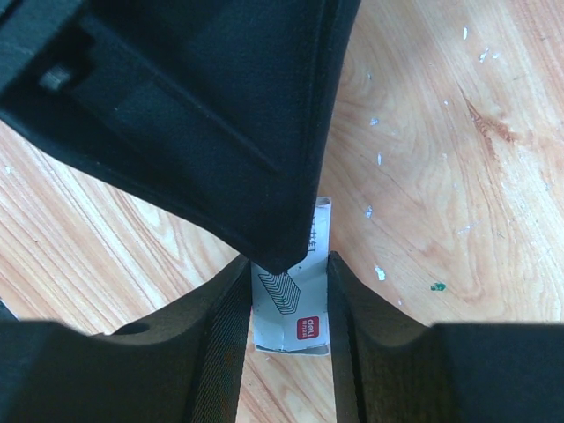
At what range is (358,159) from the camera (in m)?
0.144

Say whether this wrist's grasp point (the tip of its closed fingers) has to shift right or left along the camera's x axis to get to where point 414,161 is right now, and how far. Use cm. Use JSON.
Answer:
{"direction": "right", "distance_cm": 4.8}

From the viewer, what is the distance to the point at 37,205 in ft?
0.501

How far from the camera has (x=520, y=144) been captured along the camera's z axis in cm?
14.1

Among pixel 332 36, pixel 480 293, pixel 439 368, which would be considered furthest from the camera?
pixel 480 293

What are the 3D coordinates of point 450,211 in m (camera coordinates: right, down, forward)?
(0.067, 0.000, 0.147)

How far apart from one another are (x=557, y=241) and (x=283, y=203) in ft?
0.415

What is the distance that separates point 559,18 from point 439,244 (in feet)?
0.308

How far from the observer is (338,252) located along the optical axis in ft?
0.500

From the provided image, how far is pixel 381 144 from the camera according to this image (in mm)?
143

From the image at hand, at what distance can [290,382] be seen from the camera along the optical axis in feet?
0.543

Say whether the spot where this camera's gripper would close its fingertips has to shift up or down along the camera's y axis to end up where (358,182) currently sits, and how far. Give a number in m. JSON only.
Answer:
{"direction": "up", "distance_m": 0.030}

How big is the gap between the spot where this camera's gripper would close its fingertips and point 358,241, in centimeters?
2.8

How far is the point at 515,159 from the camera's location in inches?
5.59

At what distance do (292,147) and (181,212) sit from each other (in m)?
0.029

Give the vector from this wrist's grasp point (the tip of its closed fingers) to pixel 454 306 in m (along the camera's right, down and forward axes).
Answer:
(0.070, 0.021, 0.006)

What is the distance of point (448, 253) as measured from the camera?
0.151m

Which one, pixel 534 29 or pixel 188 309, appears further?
pixel 534 29

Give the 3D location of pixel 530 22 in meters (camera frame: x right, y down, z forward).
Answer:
(0.091, -0.069, 0.131)

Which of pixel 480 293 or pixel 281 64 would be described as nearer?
pixel 281 64

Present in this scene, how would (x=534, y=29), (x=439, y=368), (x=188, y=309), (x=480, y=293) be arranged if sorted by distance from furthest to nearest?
(x=480, y=293)
(x=534, y=29)
(x=188, y=309)
(x=439, y=368)

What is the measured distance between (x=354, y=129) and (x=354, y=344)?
0.097m

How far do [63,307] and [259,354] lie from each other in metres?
0.084

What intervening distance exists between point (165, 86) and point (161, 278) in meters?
0.104

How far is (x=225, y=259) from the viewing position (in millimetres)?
155

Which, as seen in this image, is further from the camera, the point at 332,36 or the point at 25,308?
the point at 25,308

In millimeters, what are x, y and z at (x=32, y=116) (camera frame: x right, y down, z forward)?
(-41, -16, 64)
